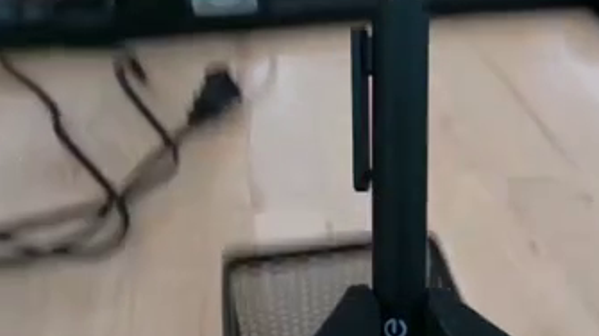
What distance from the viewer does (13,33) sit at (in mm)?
439

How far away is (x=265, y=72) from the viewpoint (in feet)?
1.353

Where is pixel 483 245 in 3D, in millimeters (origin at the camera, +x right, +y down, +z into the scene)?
(90, 38, 275)

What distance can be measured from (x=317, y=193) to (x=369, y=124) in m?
0.206

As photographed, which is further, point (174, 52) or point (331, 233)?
point (174, 52)

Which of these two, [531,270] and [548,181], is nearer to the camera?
[531,270]

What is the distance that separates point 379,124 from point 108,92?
33.2 cm

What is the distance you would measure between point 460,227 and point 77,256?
187 mm

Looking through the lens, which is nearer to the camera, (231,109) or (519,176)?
(519,176)

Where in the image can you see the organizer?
(299, 299)

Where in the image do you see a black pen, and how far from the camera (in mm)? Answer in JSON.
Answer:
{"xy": [394, 120], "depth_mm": 99}

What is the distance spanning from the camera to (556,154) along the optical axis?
1.080 feet

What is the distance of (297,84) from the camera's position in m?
0.398

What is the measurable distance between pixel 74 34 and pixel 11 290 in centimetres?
23.7

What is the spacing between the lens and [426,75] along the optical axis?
0.329 ft

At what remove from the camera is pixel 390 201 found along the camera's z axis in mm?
98

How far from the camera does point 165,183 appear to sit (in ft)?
1.051

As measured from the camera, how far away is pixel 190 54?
436 millimetres

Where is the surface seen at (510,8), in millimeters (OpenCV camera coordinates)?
(175, -132, 476)
